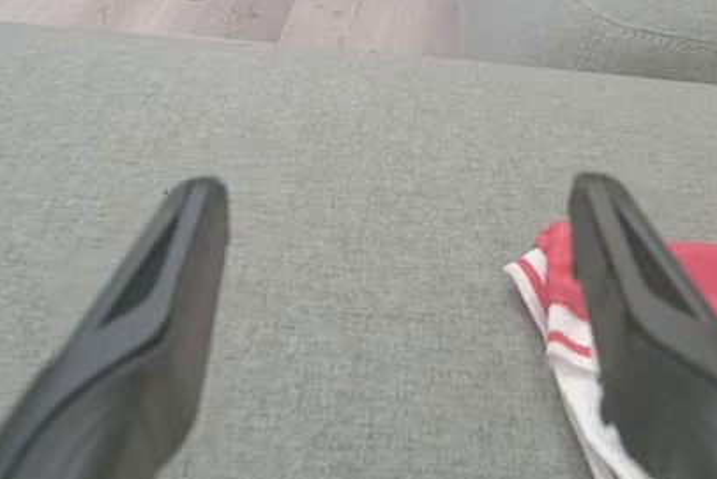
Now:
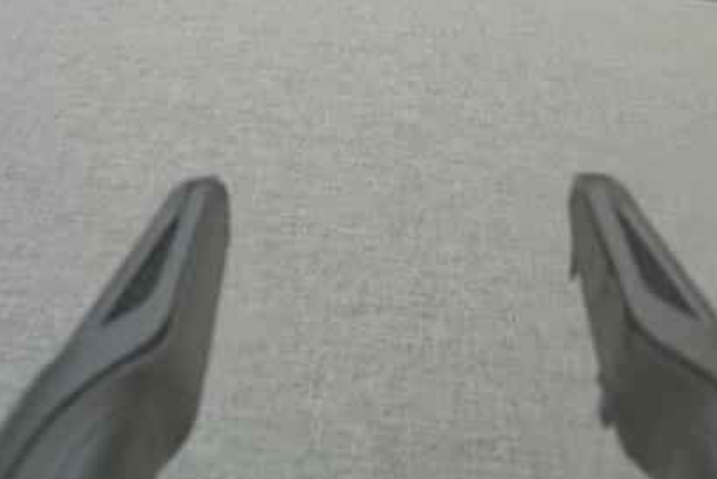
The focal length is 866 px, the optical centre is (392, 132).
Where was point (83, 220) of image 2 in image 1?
hidden
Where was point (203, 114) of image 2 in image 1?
[257, 292]
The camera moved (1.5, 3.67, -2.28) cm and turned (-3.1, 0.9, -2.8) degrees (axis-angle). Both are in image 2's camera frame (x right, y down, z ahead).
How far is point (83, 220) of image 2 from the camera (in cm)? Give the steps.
In image 1: hidden, so can't triangulate
Depth by eye ≈ 22.8 cm
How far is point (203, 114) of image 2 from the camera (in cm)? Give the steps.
In image 1: (257, 292)
Lens distortion: small
Corrected for the turn = (257, 292) rotated by (3.1, -0.9, 2.8) degrees = (238, 237)
Parallax in y = 237 - 114 = 123 px
Pixels from centre = 237 - 132 = 105 px
Depth = (focal length · move down - pixels from centre · move ahead) / parallax = (866 · 3.67 - 105 · (-2.28)) / 123 = (3178.22 - (-239.4)) / 123 = 3417.62 / 123 = 27.8 cm
